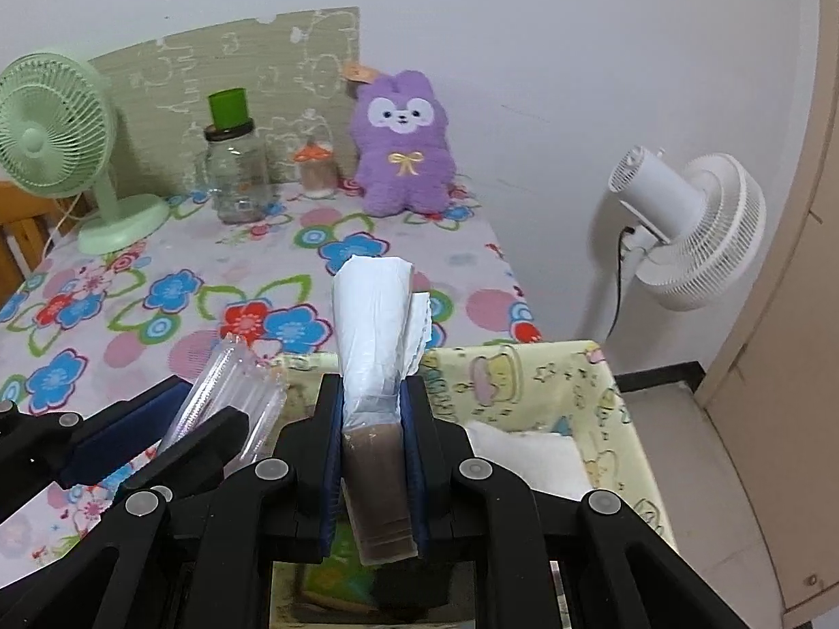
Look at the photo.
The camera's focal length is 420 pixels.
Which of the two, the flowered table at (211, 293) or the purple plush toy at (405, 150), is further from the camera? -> purple plush toy
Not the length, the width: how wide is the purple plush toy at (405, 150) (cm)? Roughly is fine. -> 13
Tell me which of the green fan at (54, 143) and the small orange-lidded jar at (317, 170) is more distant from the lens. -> small orange-lidded jar
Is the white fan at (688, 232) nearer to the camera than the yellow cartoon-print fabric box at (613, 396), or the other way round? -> yellow cartoon-print fabric box
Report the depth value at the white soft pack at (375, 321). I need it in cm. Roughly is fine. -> 13
